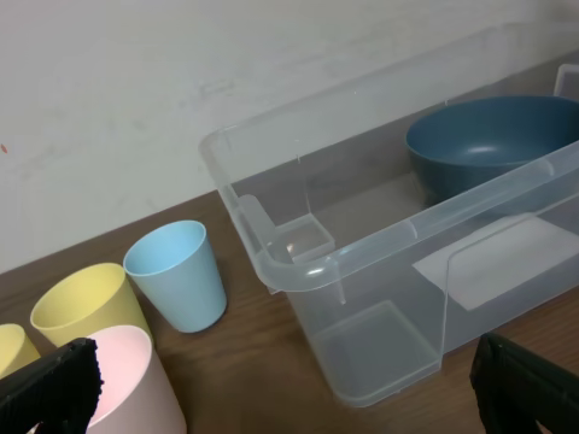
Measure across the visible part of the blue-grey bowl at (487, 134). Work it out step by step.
Actual size ≈ 16.3 cm
Opposite edges: (414, 167), (567, 99)
Apparent size = √((567 − 414)² + (167 − 99)²) = 167 px
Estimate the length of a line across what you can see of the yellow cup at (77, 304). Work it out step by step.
Actual size ≈ 8.2 cm
Opposite edges: (31, 312), (134, 296)
Apparent size = √((134 − 31)² + (312 − 296)²) = 104 px
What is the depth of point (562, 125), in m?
0.383
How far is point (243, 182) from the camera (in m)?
0.435
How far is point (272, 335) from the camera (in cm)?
33.5
